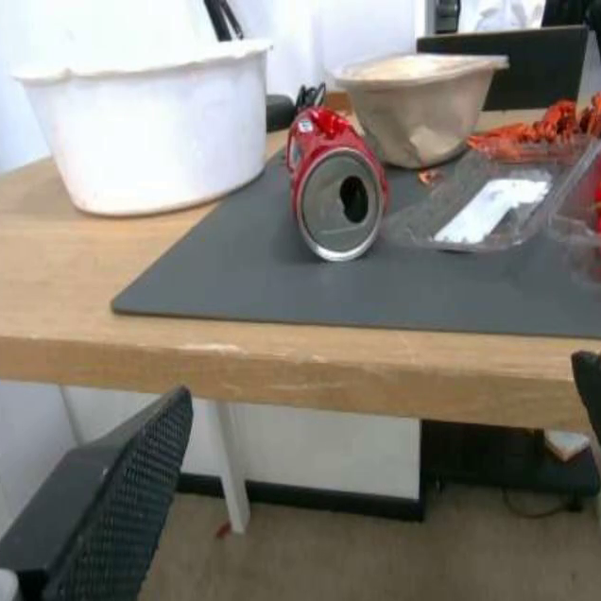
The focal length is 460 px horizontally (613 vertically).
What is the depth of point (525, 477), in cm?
114.3
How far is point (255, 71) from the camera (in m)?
0.403
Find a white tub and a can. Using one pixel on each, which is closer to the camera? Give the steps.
White tub: pixel (152, 122), depth: about 36.1 cm
Can: pixel (336, 188), depth: about 27.9 cm
Compare the depths: 27.9 < 36.1
Closer: can
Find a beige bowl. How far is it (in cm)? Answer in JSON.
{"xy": [421, 100], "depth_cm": 39.5}
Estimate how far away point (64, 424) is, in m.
1.211
